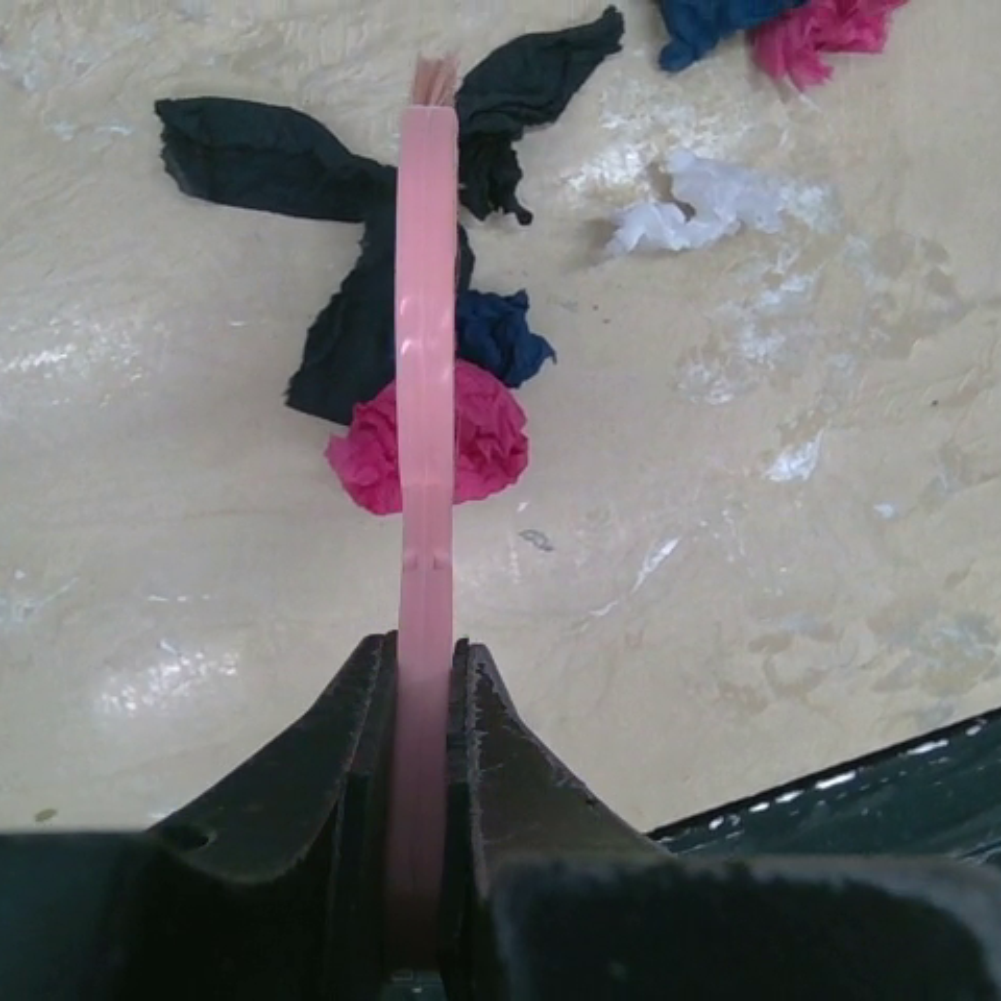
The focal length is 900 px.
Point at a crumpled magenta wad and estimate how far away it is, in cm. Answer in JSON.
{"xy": [489, 434], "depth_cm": 31.8}
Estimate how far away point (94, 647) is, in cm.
33.4
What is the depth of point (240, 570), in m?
0.34
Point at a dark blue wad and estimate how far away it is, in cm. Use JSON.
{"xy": [509, 334], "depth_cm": 31.7}
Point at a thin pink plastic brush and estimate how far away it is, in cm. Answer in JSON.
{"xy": [426, 313], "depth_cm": 14.6}
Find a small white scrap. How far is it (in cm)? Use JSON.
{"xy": [703, 203], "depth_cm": 31.8}
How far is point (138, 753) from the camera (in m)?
0.34
